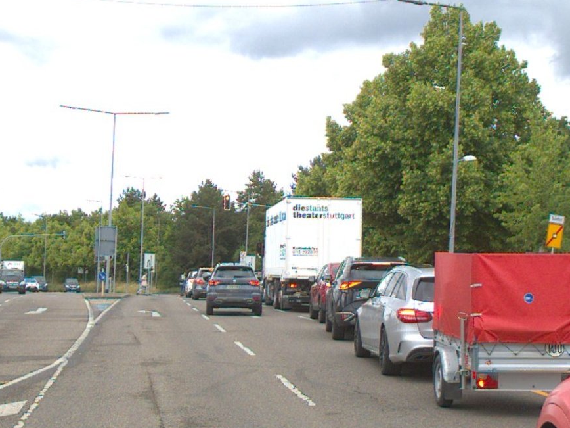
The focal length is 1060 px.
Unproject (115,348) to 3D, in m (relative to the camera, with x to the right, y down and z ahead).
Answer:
(-2.86, 2.15, 17.63)

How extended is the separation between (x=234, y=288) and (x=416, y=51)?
1948cm

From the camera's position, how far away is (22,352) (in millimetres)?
16733

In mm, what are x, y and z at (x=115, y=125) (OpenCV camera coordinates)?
(-11038, -5460, 68557)

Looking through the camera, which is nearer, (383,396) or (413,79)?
(383,396)

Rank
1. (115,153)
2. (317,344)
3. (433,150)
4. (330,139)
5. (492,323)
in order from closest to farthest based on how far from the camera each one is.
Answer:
(492,323)
(317,344)
(433,150)
(330,139)
(115,153)

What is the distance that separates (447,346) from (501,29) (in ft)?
123

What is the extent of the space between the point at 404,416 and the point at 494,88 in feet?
119

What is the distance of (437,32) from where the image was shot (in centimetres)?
4743

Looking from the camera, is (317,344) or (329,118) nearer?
(317,344)

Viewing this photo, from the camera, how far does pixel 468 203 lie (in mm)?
42952

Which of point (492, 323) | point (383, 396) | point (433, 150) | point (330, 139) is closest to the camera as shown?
point (492, 323)

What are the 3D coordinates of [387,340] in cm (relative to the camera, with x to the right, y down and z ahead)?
(143, 169, 1489)

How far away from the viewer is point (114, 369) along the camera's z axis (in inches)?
562

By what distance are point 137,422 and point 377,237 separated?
4930 centimetres

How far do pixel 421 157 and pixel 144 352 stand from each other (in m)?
29.3

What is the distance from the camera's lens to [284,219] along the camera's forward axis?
120ft

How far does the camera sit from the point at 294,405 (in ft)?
36.7

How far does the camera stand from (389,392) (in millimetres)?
12551

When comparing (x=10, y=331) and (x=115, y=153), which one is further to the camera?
(x=115, y=153)

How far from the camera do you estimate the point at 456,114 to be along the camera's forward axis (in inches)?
1760

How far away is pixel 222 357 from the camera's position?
54.5 ft

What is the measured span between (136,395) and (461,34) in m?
32.6
